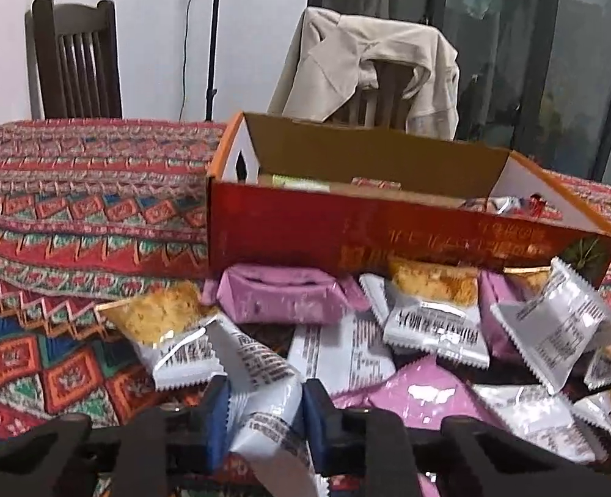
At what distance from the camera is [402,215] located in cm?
29.2

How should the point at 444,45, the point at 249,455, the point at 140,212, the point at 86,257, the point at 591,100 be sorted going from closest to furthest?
1. the point at 249,455
2. the point at 86,257
3. the point at 140,212
4. the point at 444,45
5. the point at 591,100

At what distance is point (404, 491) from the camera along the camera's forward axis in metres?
0.07

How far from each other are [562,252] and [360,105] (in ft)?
3.70

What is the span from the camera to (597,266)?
12.63 inches

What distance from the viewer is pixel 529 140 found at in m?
2.15

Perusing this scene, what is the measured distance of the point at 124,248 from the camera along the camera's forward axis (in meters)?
0.33

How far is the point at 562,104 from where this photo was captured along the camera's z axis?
2.13 m

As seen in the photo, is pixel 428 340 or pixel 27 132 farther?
pixel 27 132

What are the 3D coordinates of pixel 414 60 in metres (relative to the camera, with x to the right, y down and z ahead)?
(0.332, -0.561, 1.261)

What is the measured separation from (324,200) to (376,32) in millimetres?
1163

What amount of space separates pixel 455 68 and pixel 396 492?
1419 millimetres

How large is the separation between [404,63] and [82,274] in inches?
48.28

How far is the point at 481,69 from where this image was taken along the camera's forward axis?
229.1cm

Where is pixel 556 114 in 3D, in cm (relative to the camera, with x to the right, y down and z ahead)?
(138.1, -74.3, 215.7)

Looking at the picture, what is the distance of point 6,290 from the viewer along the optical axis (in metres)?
0.25

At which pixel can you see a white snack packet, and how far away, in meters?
(272, 419), 0.117 meters

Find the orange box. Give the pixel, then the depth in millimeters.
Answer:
(400, 235), 299 millimeters

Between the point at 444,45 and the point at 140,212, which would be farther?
the point at 444,45
